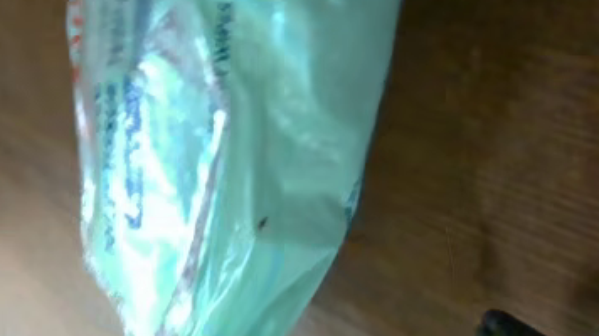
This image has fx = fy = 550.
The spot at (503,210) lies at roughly 10.7 cm from the camera.
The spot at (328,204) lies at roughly 10.4 cm from the camera.
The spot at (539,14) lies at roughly 9.2 cm from the camera.
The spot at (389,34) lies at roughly 9.0 cm from the camera.
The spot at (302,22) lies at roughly 7.8 cm from the camera.
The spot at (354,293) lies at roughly 13.5 cm from the camera.
